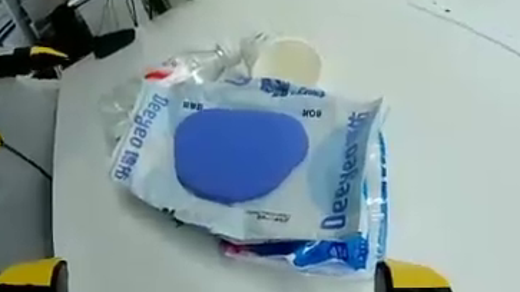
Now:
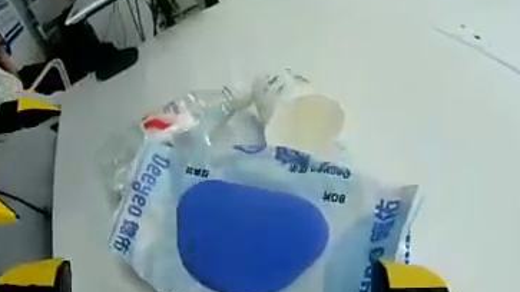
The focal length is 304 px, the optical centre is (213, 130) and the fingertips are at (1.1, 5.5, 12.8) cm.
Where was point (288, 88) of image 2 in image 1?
[271, 37]
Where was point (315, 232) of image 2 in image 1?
[297, 141]
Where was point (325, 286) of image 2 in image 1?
[309, 183]
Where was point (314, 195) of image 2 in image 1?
[294, 112]
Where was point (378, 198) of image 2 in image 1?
[350, 111]
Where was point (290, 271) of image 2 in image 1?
[276, 175]
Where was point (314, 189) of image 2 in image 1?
[294, 108]
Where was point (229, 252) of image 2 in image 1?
[222, 164]
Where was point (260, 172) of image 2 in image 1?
[247, 101]
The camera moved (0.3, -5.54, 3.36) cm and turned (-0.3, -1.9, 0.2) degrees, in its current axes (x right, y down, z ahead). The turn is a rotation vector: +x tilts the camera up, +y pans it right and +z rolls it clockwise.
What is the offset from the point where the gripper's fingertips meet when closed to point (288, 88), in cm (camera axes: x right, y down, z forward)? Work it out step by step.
Match in image 1: (271, 37)
Lens distortion: small
With the camera's turn undone = (271, 37) rotated by (0.3, 1.9, -0.2) degrees = (281, 34)
Shift in y = 34 - 88 = -54 px
Pixels from centre = 34 - 130 = -96 px
Depth = (focal length × move down - pixels from centre × move ahead) / shift = (304 × (-5.54) - (-96) × 3.36) / (-54) = (-1684.16 - (-322.56)) / (-54) = -1361.6 / (-54) = 25.2 cm
Right of the camera = (x - centre x) × depth / focal length = (288 - 213) × 25.2 / 304 = 6.2 cm
Down from the camera = (y - centre y) × depth / focal length = (88 - 130) × 25.2 / 304 = -3.5 cm
Offset = (right, down, depth) - fingertips = (6.2, -3.5, 25.2) - (1.1, 5.5, 12.8) = (5.1, -9.0, 12.4) cm
Is that point where the fingertips would close? no
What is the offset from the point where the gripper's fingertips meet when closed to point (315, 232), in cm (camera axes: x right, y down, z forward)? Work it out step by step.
Match in image 1: (297, 141)
Lens distortion: too large to triangulate
Depth ≈ 16.5 cm
Right of the camera ≈ 6.0 cm
Down from the camera ≈ 6.0 cm
Offset = (right, down, depth) - fingertips = (6.0, 6.0, 16.5) - (1.1, 5.5, 12.8) = (4.9, 0.5, 3.7) cm
Is that point where the fingertips would close? no
